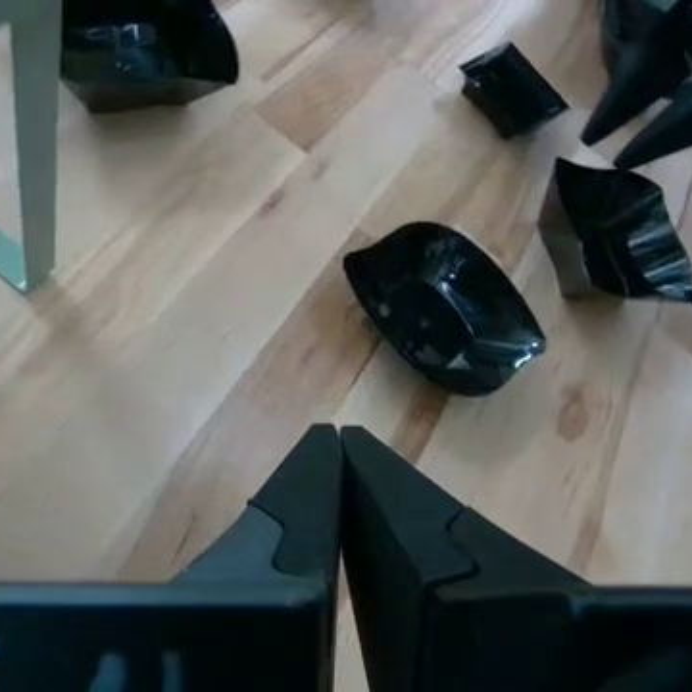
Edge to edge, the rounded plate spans 0.089 meters.
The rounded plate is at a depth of 0.296 meters.
